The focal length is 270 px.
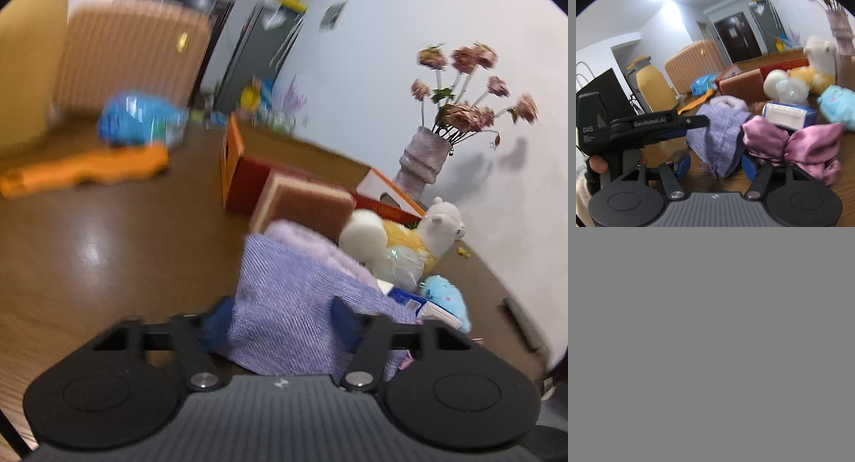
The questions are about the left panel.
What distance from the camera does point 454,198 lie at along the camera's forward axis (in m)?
0.79

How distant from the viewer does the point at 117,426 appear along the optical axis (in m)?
0.04

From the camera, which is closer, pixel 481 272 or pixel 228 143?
pixel 228 143

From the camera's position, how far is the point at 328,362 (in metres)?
0.14

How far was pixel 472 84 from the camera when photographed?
69.7cm

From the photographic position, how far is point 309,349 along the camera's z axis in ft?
0.46

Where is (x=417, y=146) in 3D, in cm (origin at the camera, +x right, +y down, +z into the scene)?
(39.9, -26.7, 68.0)

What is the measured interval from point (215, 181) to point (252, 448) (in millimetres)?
337

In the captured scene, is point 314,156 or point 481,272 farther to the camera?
point 481,272

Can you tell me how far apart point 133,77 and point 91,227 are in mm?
342

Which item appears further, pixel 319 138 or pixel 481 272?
pixel 319 138

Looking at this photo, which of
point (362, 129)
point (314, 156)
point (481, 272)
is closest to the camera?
point (314, 156)

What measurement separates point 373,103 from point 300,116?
2.809 feet

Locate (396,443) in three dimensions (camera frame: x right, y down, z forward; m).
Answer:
(0.022, 0.040, 0.036)

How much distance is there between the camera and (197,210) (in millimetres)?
272

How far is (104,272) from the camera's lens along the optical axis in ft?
0.52

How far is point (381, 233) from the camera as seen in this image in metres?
0.29

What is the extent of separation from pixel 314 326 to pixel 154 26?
50.9cm

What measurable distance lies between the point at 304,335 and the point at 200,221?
0.540 feet

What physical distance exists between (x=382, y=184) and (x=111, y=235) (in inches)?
18.90

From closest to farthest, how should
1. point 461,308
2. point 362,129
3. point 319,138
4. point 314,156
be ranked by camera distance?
point 461,308, point 314,156, point 362,129, point 319,138

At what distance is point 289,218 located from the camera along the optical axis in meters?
0.26

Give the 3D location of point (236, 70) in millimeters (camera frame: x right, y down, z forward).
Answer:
(-514, -1823, 2470)
